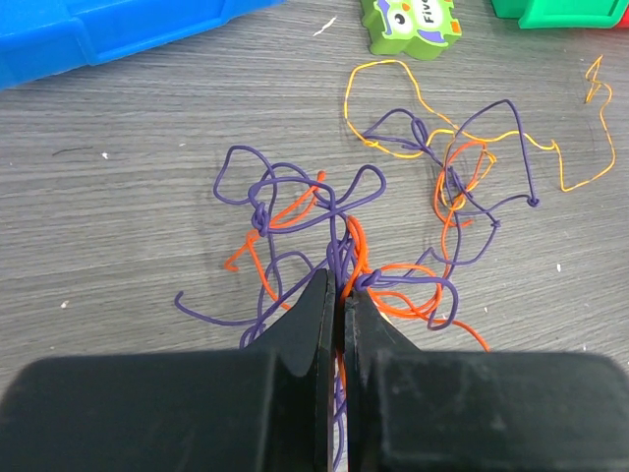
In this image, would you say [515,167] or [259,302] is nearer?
[259,302]

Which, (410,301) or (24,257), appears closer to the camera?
(24,257)

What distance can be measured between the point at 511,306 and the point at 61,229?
0.268 m

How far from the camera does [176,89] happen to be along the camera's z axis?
0.235m

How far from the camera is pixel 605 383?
0.102 feet

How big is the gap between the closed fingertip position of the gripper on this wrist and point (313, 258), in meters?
0.093

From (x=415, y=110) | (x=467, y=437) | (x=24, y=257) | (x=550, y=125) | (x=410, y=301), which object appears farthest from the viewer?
(x=550, y=125)

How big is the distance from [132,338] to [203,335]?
0.032m

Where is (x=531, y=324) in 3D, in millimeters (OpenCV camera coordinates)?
(152, 62, 284)

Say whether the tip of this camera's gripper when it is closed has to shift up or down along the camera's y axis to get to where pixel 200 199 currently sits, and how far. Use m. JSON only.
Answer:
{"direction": "up", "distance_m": 0.038}

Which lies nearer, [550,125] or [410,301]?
[410,301]

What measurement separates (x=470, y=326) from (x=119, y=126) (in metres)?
0.233

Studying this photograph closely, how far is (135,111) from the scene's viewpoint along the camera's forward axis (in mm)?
225

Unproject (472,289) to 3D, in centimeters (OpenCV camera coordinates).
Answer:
(10.5, 3.6, 27.3)

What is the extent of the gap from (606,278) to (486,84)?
0.599ft

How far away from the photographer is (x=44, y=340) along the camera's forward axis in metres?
0.192

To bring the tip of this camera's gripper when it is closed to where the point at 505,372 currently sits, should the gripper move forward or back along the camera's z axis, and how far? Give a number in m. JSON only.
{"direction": "back", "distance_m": 0.117}

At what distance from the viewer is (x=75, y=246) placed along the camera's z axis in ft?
0.667

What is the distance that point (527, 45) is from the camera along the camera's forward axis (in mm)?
345

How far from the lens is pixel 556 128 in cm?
33.6

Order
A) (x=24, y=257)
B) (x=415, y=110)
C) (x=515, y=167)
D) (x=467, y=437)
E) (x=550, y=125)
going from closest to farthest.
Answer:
(x=467, y=437) → (x=24, y=257) → (x=415, y=110) → (x=515, y=167) → (x=550, y=125)

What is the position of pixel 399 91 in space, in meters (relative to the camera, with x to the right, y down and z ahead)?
(0.059, -0.099, 0.287)

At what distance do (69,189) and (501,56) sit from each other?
319 mm

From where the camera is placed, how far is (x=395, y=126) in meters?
0.280

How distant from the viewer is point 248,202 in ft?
0.769

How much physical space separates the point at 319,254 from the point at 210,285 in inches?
2.44

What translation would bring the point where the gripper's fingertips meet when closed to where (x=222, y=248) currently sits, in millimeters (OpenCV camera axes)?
(-57, -12, 76)
